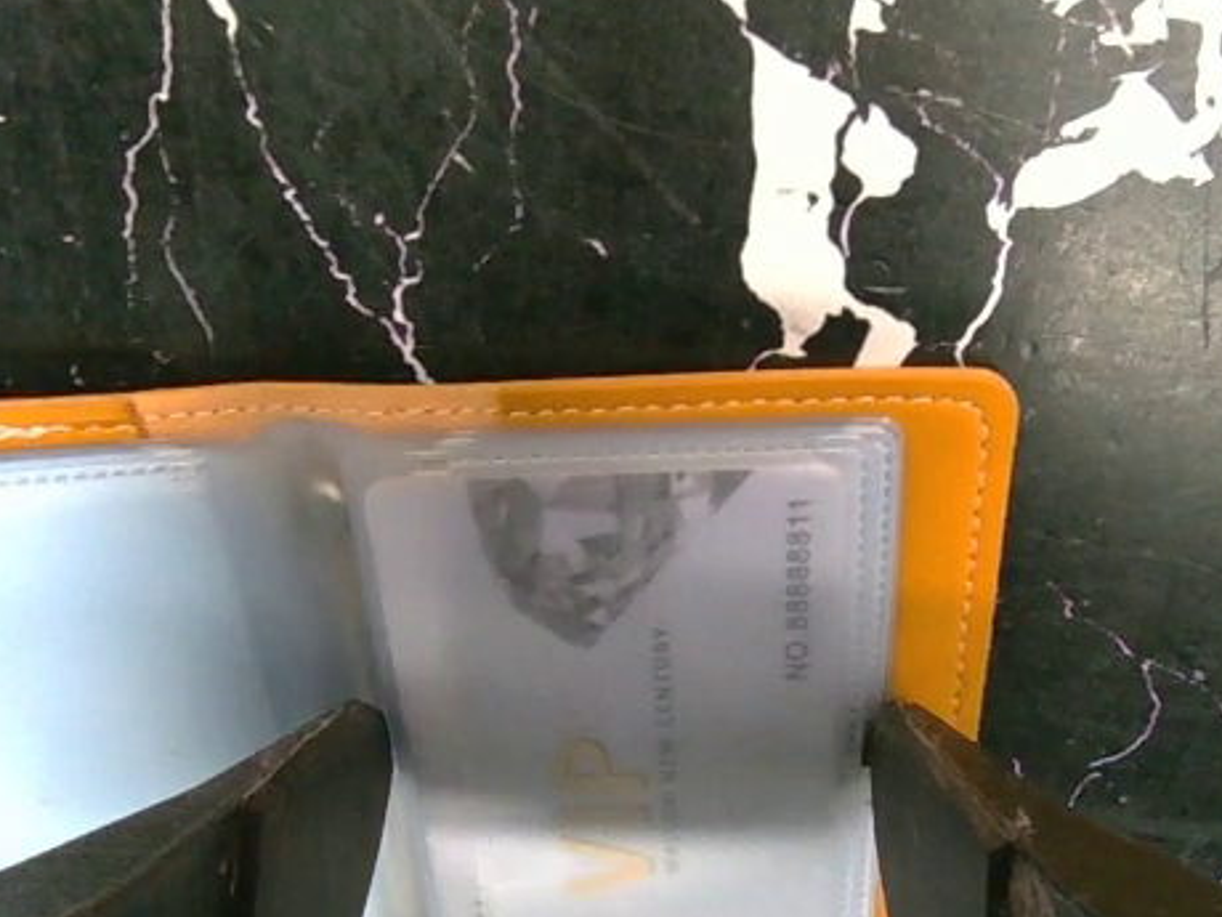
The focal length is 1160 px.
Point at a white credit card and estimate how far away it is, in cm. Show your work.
Pixel: (628, 580)
Endpoints: (400, 737), (862, 722)
Span in pixels = sqrt((862 - 400)^2 + (737 - 722)^2) = 462 px
Actual span: about 5.9 cm
Distance from the camera = focal length * actual span / span in pixels = 1160 * 5.9 / 462 = 14.8 cm
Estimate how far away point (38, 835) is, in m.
0.155
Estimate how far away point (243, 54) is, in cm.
11.8
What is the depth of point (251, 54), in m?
0.118
